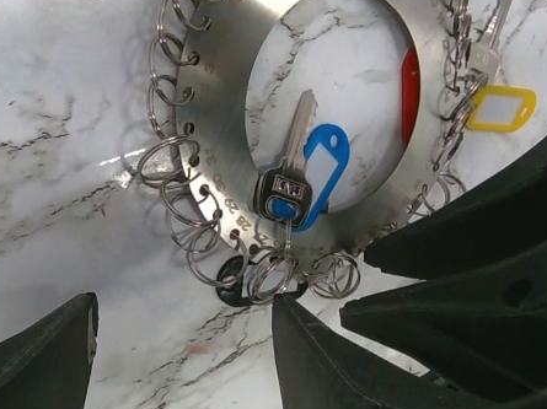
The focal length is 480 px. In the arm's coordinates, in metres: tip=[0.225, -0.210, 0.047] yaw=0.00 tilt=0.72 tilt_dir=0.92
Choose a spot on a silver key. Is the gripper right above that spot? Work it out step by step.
Silver key: pixel (486, 58)
Spot straight below the gripper: (141, 268)
Gap right in the picture ≈ 0.175 m
Gap up in the picture ≈ 0.077 m
Picture right, in the arm's axes = (cos(yaw), sin(yaw)) = (cos(0.00), sin(0.00)) = (1.000, 0.000)
Picture up, in the arm's axes = (-sin(yaw), cos(yaw)) = (0.000, 1.000)
Move = gap right × picture right + gap up × picture up = 0.175 × (1.000, 0.000) + 0.077 × (0.000, 1.000) = (0.175, 0.077) m
Target = tip + move = (0.225, -0.210) + (0.175, 0.077) = (0.400, -0.133) m
Length of the move = √(0.175² + 0.077²) = 0.191 m
Lined up (within 0.02 m)? 0.191 ≥ 0.02, so no
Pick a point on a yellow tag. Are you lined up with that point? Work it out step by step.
Yellow tag: pixel (491, 98)
Spot straight below the gripper: (141, 268)
Gap right in the picture ≈ 0.182 m
Gap up in the picture ≈ 0.059 m
Picture right, in the arm's axes = (cos(yaw), sin(yaw)) = (cos(0.00), sin(0.00)) = (1.000, 0.000)
Picture up, in the arm's axes = (-sin(yaw), cos(yaw)) = (0.000, 1.000)
Move = gap right × picture right + gap up × picture up = 0.182 × (1.000, 0.000) + 0.059 × (0.000, 1.000) = (0.182, 0.059) m
Target = tip + move = (0.225, -0.210) + (0.182, 0.059) = (0.407, -0.151) m
Length of the move = √(0.182² + 0.059²) = 0.191 m
Lined up (within 0.02 m)? 0.191 ≥ 0.02, so no
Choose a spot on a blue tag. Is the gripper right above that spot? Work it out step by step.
Blue tag: pixel (327, 150)
Spot straight below the gripper: (141, 268)
Gap right in the picture ≈ 0.082 m
Gap up in the picture ≈ 0.039 m
Picture right, in the arm's axes = (cos(yaw), sin(yaw)) = (cos(0.00), sin(0.00)) = (1.000, 0.000)
Picture up, in the arm's axes = (-sin(yaw), cos(yaw)) = (0.000, 1.000)
Move = gap right × picture right + gap up × picture up = 0.082 × (1.000, 0.000) + 0.039 × (0.000, 1.000) = (0.082, 0.039) m
Target = tip + move = (0.225, -0.210) + (0.082, 0.039) = (0.307, -0.171) m
Length of the move = √(0.082² + 0.039²) = 0.091 m
Lined up (within 0.02 m)? 0.091 ≥ 0.02, so no
